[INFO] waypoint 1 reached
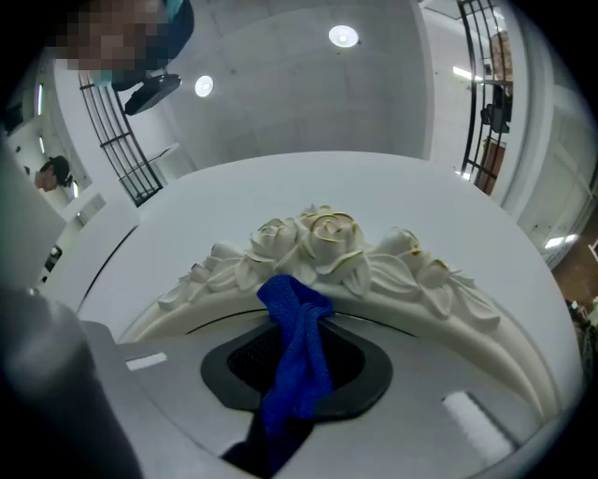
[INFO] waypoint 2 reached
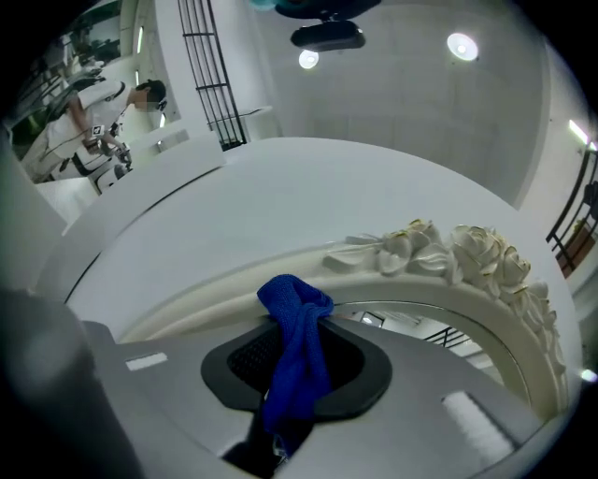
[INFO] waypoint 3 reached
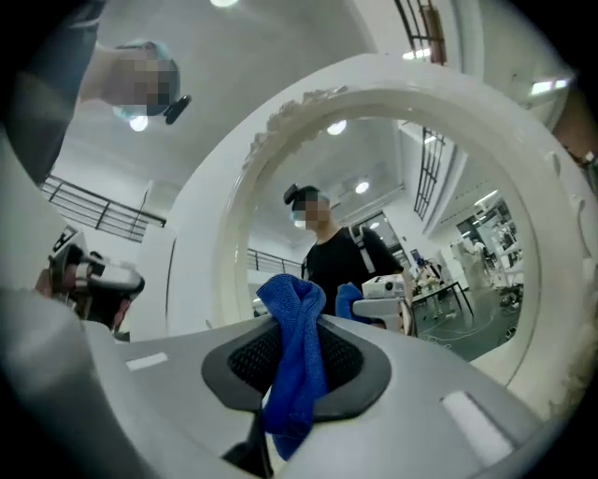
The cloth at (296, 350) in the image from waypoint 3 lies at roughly 3.2 inches from the camera.
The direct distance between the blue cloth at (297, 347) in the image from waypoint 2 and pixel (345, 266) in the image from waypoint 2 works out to 2.7 inches.
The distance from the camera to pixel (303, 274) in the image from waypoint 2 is 4.4 inches.
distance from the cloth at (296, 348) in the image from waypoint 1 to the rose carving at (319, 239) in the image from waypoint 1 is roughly 3.1 inches
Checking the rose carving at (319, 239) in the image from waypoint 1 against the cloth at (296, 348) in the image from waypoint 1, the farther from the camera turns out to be the rose carving.
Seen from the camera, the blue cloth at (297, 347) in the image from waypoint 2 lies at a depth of 3.1 inches.
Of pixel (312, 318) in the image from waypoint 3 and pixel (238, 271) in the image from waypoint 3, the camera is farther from pixel (238, 271) in the image from waypoint 3.
